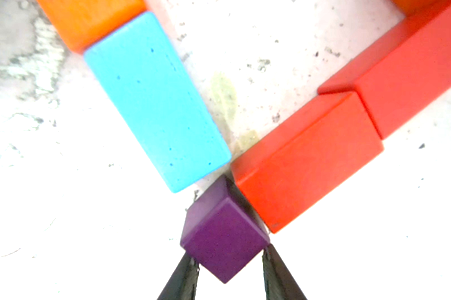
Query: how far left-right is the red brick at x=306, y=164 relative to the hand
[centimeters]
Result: 3.2 to the right
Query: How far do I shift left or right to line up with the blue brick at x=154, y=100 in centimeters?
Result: 2.8 to the left
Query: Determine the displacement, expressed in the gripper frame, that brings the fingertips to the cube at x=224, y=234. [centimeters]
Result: 0.3 to the left, 2.1 up, 0.5 back
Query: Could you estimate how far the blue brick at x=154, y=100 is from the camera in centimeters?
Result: 6.9
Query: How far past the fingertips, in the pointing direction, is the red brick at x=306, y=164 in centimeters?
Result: 0.5
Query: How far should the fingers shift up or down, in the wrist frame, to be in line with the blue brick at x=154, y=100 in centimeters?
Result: 7.2 up
